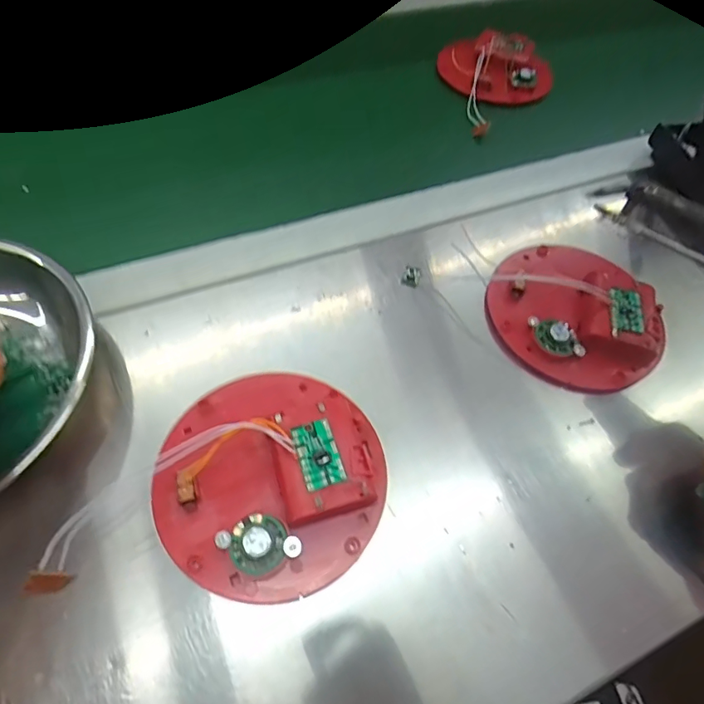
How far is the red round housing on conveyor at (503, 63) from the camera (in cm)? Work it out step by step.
Endpoints: (436, 58), (552, 76)
Physical size ≈ 12.8 cm
Size in the image = √((552 − 436)² + (76 − 58)²) = 117 px
Focal length ≈ 480 px
Depth = focal length × physical size / size in the image = 480 × 12.8 / 117 = 52.5 cm
